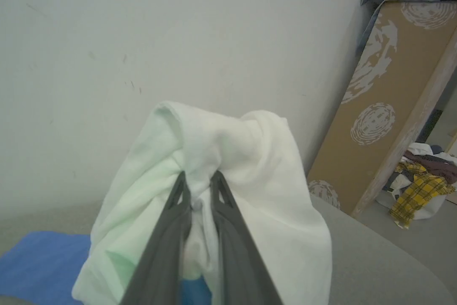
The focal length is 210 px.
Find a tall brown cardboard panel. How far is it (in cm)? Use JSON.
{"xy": [395, 97], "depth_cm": 77.6}
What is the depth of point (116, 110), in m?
0.461
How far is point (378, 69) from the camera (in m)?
0.818
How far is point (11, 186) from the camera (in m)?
0.412
